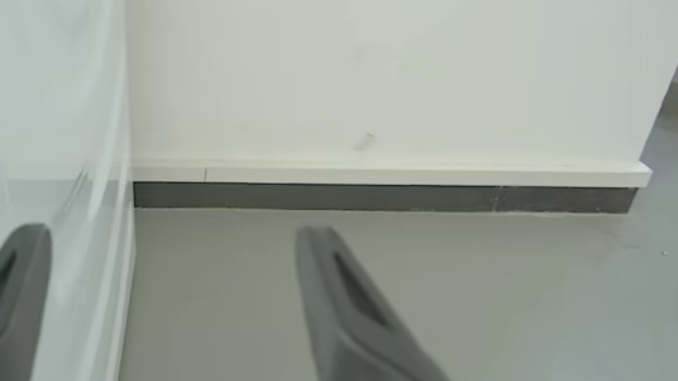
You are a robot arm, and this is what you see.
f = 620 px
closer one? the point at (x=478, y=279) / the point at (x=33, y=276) The point at (x=33, y=276).
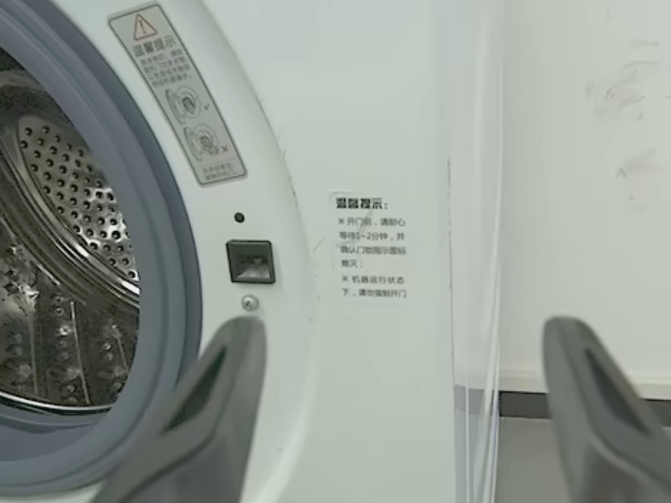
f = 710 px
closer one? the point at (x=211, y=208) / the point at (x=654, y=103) The point at (x=211, y=208).
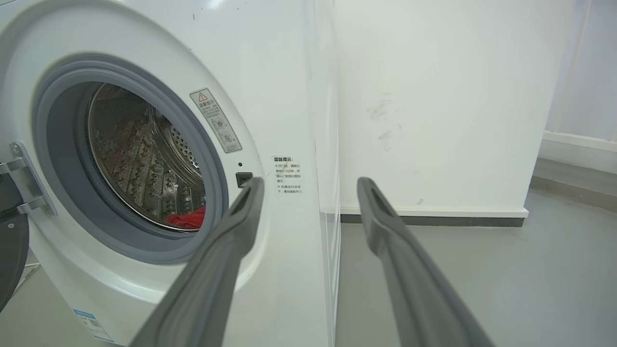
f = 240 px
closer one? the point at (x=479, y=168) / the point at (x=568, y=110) The point at (x=479, y=168).
